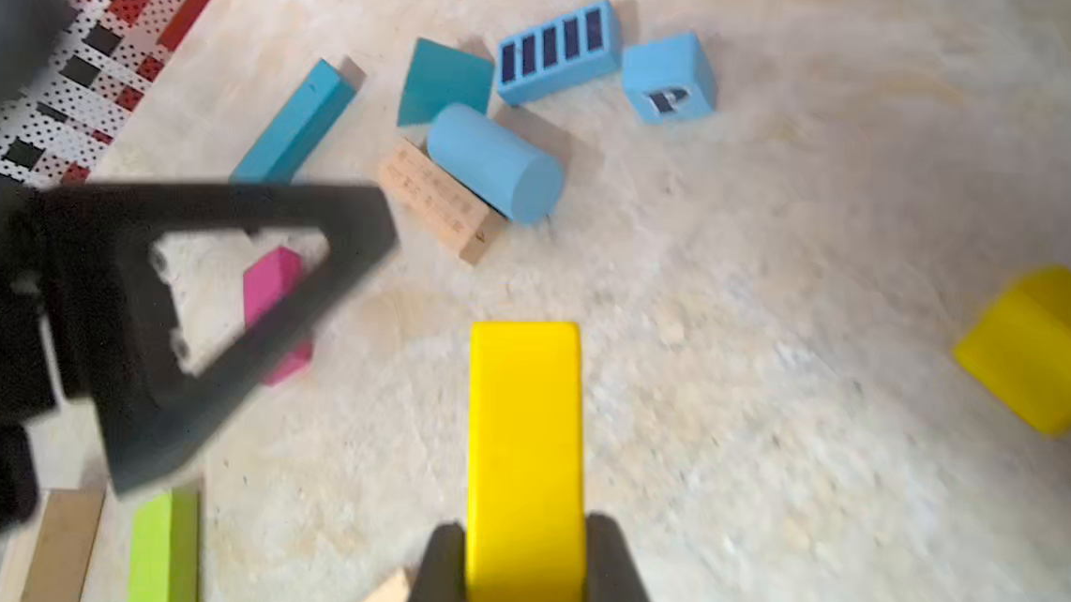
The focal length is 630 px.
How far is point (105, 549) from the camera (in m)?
0.336
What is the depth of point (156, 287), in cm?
14.2
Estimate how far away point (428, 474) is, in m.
0.254
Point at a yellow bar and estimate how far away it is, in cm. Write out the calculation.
Position in the image: (528, 531)
Endpoints: (466, 554), (585, 554)
Span in the image = 585 − 466 = 119 px
Physical span ≈ 1.6 cm
Distance = focal length × physical span ÷ span in the image = 630 × 1.6 ÷ 119 = 8.5 cm
